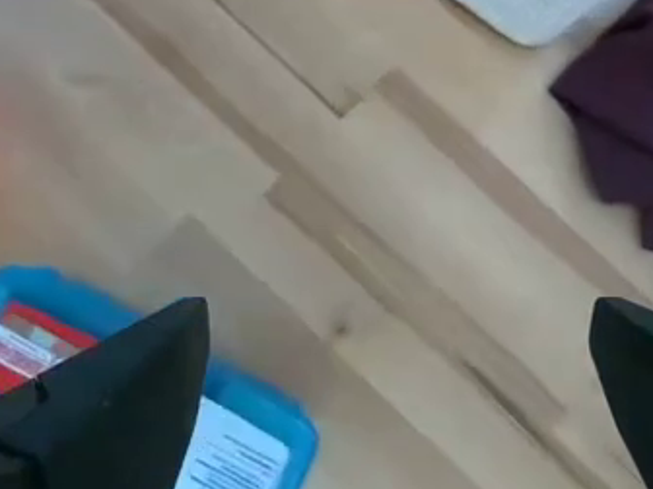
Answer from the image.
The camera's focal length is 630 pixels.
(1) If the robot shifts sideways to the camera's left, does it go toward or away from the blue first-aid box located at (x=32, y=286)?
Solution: Toward.
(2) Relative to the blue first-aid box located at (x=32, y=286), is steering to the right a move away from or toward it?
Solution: Away from.
